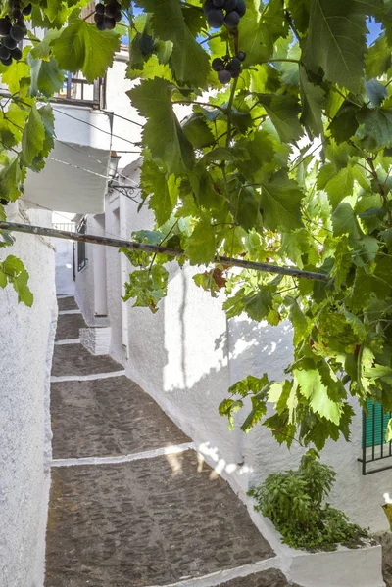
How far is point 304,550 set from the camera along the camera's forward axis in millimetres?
5512

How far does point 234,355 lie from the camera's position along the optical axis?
6668mm

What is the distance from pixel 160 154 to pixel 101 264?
539 inches

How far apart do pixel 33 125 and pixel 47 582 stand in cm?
470

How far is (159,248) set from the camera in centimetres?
163

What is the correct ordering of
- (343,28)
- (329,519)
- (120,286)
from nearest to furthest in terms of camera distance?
(343,28) < (329,519) < (120,286)

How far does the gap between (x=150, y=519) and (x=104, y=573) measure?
41.6 inches

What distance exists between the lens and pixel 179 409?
27.8ft

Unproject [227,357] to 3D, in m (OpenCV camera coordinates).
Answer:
(0.38, 0.76, 6.85)

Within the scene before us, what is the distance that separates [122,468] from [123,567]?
206 cm

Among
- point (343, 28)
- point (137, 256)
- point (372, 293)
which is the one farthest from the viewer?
point (137, 256)

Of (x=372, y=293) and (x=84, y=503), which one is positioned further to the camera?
(x=84, y=503)

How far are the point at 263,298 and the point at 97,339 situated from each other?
1163cm

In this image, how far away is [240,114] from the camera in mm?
1129

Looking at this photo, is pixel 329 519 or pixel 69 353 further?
pixel 69 353

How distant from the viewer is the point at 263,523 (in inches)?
237

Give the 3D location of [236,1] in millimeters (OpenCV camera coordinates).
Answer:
(62, -450, 892)

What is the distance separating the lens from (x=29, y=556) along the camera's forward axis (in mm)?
4555

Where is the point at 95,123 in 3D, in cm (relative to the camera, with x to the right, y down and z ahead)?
(-84, -143, 487)

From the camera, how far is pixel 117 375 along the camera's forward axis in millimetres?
11516

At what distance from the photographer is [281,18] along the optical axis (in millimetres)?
1061

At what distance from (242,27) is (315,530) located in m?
5.59

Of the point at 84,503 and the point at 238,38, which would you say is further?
the point at 84,503
